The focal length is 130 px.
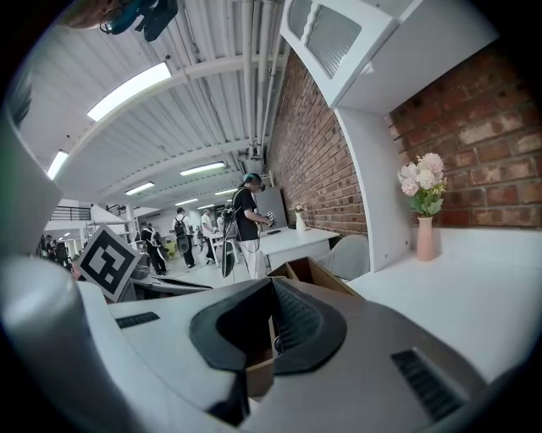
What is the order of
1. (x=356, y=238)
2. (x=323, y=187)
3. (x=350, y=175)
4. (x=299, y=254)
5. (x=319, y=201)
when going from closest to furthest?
(x=356, y=238), (x=350, y=175), (x=299, y=254), (x=323, y=187), (x=319, y=201)

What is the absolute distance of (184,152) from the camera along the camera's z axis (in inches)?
101.42

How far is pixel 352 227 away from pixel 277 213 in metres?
1.650

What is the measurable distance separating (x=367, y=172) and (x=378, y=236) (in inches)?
7.25

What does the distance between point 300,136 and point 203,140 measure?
7.730 ft

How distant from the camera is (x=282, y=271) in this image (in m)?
0.270

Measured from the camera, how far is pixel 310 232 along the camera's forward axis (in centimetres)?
120.8

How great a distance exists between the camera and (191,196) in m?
3.713

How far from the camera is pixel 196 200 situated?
148.71 inches

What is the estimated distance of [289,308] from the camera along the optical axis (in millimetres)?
80

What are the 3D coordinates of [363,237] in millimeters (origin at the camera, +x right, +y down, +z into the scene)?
(472, 117, 578)

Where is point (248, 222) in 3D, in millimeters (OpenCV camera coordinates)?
(-265, 90, 1398)

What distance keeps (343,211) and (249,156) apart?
3000 millimetres

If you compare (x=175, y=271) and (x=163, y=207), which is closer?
(x=175, y=271)

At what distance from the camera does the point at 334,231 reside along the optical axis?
994 mm

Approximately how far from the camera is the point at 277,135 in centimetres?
197.9

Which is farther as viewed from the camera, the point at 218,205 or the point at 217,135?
the point at 218,205

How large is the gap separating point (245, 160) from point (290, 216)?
2.333 metres

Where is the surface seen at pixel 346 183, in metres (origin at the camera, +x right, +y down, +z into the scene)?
(0.476, -0.204, 0.744)

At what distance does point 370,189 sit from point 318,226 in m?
1.011

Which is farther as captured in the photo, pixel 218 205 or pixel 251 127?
pixel 218 205

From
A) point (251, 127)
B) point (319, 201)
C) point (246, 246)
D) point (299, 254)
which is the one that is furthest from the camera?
point (251, 127)

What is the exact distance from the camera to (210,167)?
9.674ft
